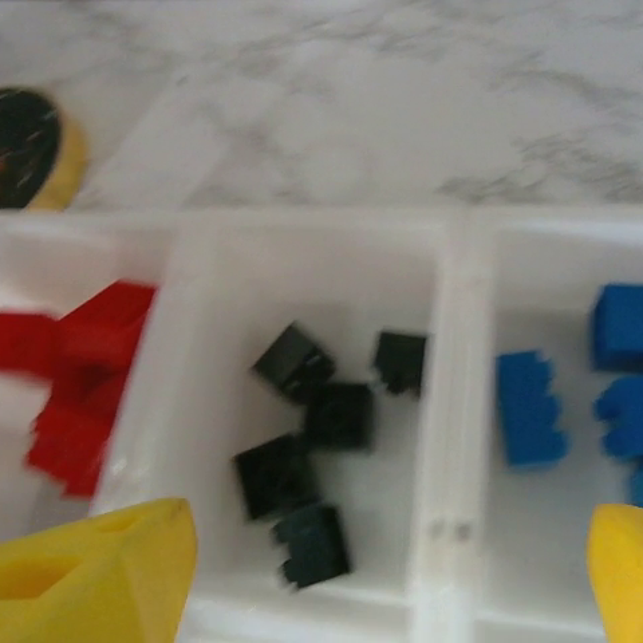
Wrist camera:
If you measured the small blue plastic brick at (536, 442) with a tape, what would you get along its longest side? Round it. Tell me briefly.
Probably 5 cm.
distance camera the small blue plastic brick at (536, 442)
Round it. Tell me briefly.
22 cm, roughly.
